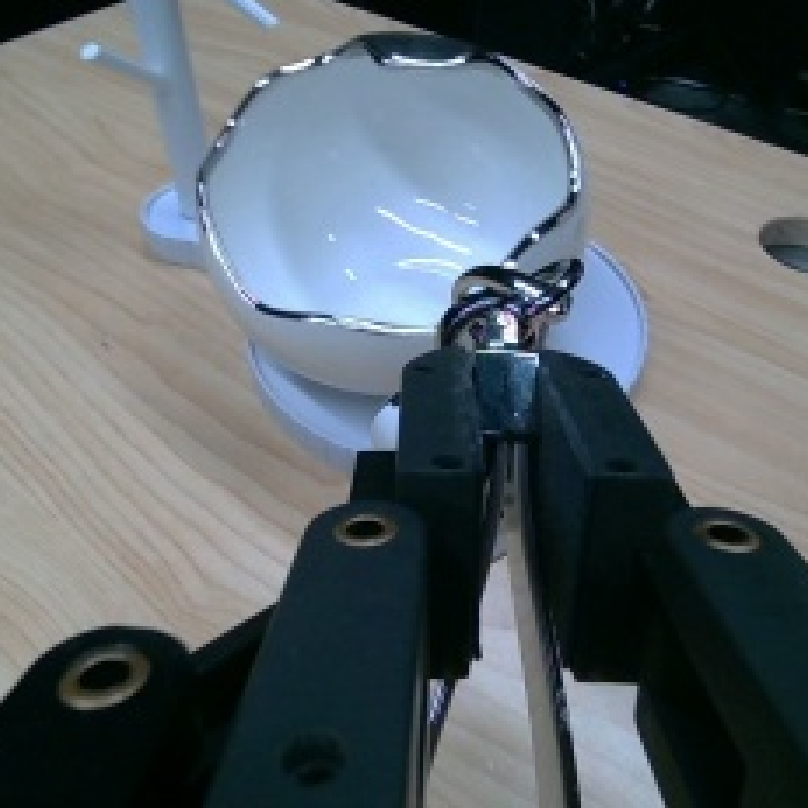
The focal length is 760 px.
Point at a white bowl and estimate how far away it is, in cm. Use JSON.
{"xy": [393, 176], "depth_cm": 32.7}
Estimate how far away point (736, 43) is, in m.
1.576
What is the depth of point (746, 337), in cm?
33.3
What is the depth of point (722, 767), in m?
0.061
